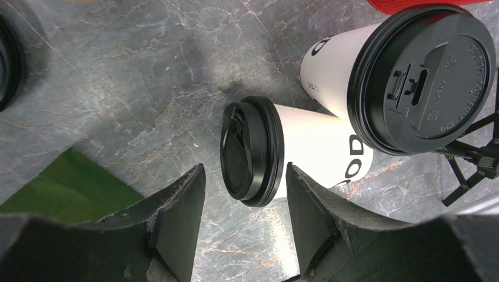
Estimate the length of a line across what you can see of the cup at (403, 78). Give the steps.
Physical size ≈ 8.3 cm
Edges: (383, 22), (429, 151)
Size in the image = sqrt((429 - 383)^2 + (151 - 22)^2) = 137 px
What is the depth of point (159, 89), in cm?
22.1
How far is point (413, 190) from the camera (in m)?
0.339
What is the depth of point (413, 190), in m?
0.339
